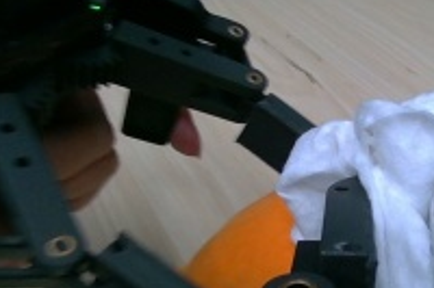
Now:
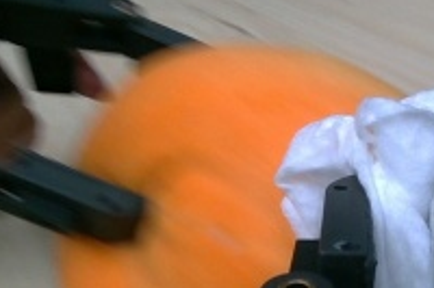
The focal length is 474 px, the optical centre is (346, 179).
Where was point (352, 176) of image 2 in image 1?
moved
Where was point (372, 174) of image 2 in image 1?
moved
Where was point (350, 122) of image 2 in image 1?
moved
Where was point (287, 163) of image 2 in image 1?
moved
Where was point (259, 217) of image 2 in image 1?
out of view
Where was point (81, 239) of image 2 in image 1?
moved
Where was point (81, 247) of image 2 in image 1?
moved
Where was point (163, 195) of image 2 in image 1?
out of view
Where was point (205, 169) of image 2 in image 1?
hidden
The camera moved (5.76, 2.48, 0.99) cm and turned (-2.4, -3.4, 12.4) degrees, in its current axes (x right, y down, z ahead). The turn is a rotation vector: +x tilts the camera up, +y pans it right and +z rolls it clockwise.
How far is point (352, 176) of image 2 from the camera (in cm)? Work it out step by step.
Same point in image 1: it moved, so can't triangulate
Estimated depth ≈ 9.9 cm
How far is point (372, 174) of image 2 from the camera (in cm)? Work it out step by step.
Same point in image 1: it moved, so can't triangulate
Estimated depth ≈ 9.7 cm
